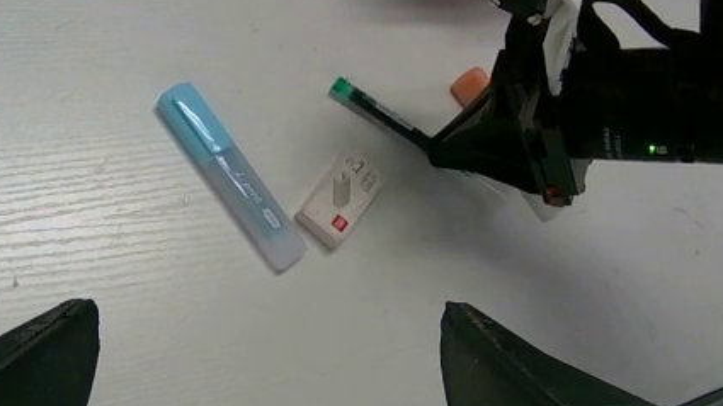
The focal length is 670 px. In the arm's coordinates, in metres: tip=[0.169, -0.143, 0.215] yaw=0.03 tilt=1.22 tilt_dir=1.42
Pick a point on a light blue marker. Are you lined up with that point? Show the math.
Light blue marker: at (230, 175)
Going straight down, the gripper lands at: (95, 381)
Error right in the picture ≈ 0.060 m
Error up in the picture ≈ 0.113 m
Picture right, in the arm's axes = (cos(yaw), sin(yaw)) = (cos(0.03), sin(0.03)) = (1.000, 0.030)
Picture up, in the arm's axes = (-sin(yaw), cos(yaw)) = (-0.030, 1.000)
Move = error right × picture right + error up × picture up = 0.060 × (1.000, 0.030) + 0.113 × (-0.030, 1.000) = (0.057, 0.115) m
Target = tip + move = (0.169, -0.143) + (0.057, 0.115) = (0.226, -0.028) m
Distance to move = √(0.057² + 0.115²) = 0.128 m
Lined up (within 0.02 m)? 0.128 ≥ 0.02, so no
